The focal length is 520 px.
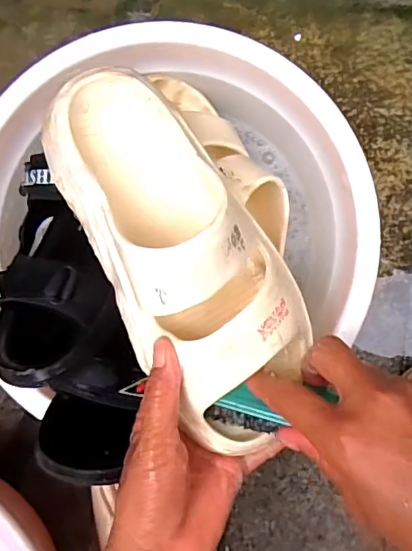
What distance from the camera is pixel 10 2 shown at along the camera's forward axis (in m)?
0.552

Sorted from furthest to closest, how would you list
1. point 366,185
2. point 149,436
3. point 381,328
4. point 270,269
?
point 381,328 > point 366,185 > point 270,269 > point 149,436

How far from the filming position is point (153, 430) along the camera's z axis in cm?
31.7

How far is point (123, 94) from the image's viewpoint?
0.354 metres

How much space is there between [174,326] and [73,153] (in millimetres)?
135

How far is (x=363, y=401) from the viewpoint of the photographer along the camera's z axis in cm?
27.1

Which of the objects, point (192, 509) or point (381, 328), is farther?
point (381, 328)

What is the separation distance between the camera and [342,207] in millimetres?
434

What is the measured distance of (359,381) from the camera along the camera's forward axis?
0.916 ft

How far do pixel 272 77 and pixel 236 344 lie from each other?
23.2 cm

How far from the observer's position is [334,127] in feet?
1.378

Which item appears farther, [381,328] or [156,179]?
[381,328]

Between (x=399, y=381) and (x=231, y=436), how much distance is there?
0.396 ft

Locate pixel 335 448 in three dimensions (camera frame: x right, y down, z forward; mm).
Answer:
(66, 87, 264)

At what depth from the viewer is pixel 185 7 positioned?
0.545 meters

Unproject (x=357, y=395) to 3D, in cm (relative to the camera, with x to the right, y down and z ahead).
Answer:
(8.1, 6.4, 27.7)

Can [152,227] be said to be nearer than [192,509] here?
No

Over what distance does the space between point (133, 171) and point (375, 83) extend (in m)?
0.316

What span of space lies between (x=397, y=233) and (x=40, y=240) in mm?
355

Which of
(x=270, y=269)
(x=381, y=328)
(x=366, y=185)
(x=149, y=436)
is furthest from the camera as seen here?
(x=381, y=328)

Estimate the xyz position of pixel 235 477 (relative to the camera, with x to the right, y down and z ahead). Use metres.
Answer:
(0.019, 0.134, 0.348)

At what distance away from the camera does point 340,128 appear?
0.419m

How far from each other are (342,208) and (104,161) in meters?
0.204
